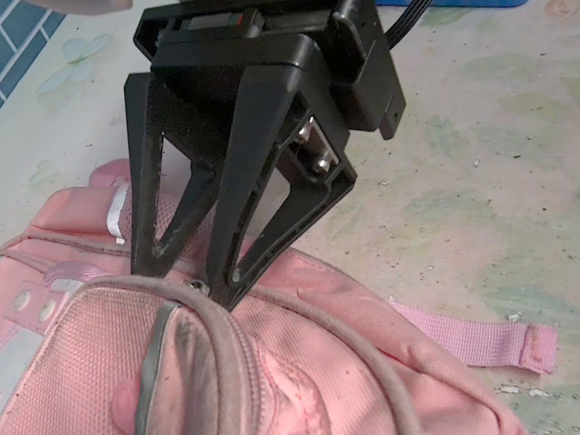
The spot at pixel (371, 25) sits 0.154 metres from the camera.
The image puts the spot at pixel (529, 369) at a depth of 0.242 metres.
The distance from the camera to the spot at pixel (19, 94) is 0.549 metres.
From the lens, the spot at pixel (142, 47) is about 0.190 metres away.
